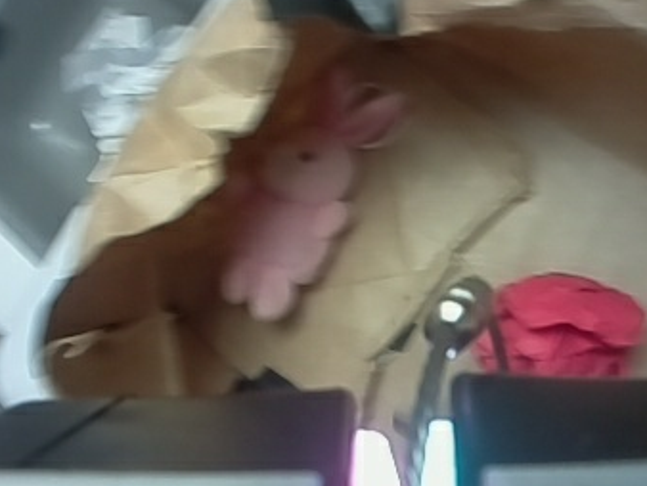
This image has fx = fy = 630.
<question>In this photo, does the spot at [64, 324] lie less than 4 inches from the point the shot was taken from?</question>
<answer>nope</answer>
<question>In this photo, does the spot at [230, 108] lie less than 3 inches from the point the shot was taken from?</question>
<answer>nope</answer>
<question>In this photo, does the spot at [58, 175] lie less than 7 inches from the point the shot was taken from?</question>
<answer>nope</answer>
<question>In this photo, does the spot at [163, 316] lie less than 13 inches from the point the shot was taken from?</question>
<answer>yep</answer>
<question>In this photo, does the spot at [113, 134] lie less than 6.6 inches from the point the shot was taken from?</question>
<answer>nope</answer>
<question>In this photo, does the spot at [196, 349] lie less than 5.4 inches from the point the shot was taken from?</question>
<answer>nope</answer>
